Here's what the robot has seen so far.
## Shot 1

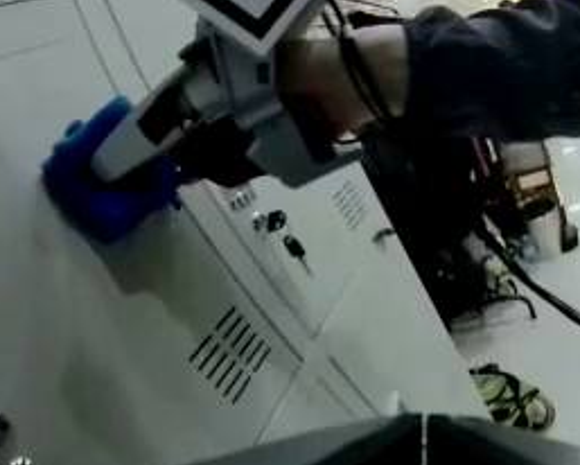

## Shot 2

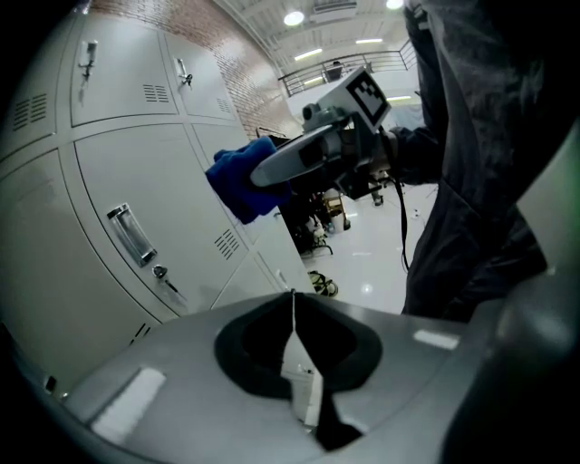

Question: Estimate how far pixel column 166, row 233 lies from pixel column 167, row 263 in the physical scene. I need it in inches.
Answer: 2.1 in

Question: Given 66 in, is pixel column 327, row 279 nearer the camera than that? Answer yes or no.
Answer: Yes

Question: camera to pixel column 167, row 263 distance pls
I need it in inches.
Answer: 7.3 in

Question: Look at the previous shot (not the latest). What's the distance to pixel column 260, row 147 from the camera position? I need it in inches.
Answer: 8.6 in

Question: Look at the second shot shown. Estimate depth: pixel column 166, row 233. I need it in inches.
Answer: 7.5 in

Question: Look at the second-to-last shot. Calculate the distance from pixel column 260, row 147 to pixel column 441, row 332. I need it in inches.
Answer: 21.1 in

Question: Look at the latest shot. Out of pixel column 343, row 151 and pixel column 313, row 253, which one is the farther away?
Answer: Pixel column 313, row 253

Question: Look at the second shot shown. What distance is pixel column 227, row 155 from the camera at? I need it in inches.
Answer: 4.3 in

